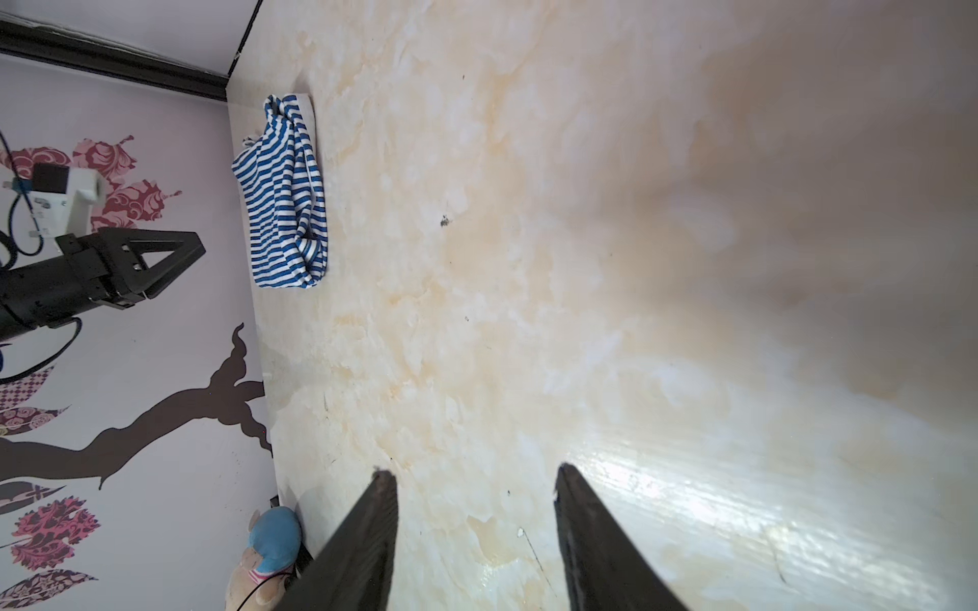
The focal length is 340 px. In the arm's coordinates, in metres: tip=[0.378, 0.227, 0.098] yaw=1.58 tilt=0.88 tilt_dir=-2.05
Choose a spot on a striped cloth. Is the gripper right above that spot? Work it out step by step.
Striped cloth: at (276, 170)
Going straight down, the gripper lands at: (610, 398)
Error right in the image ≈ -0.354 m
Error up in the image ≈ 0.145 m
Image right, in the arm's axes = (cos(yaw), sin(yaw)) = (cos(1.58), sin(1.58)) = (-0.009, 1.000)
Image up, in the arm's axes = (-sin(yaw), cos(yaw)) = (-1.000, -0.009)
Move = error right × image right + error up × image up = -0.354 × (-0.009, 1.000) + 0.145 × (-1.000, -0.009) = (-0.142, -0.355) m
Target = tip + move = (0.378, 0.227) + (-0.142, -0.355) = (0.236, -0.128) m
Distance to move = √((-0.142)² + (-0.355)²) = 0.382 m
Lined up (within 0.02 m)? 0.382 ≥ 0.02, so no
